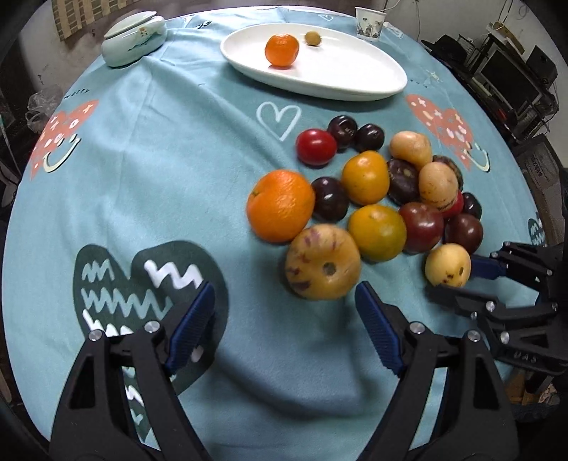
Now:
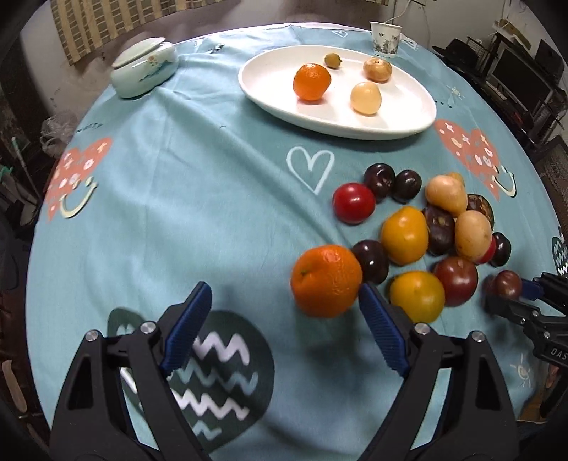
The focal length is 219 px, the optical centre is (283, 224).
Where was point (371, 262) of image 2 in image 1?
[328, 196]
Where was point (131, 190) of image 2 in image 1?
[112, 141]
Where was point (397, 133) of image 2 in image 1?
[363, 92]
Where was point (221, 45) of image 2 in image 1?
[209, 21]
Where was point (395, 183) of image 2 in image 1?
[358, 135]
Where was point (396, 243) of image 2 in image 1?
[355, 180]
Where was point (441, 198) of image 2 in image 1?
[405, 150]
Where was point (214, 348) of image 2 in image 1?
[169, 275]
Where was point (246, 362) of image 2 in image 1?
hidden
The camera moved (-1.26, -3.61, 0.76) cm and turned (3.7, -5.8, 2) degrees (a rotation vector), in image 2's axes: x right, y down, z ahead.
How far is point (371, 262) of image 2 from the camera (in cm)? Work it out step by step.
Match in image 1: (328, 196)
Lens distortion: too large to triangulate
Estimated depth ≈ 13.0 cm
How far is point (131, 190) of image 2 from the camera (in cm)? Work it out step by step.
Match in image 1: (112, 141)
Lens distortion: too large to triangulate
Estimated depth ≈ 17.7 cm
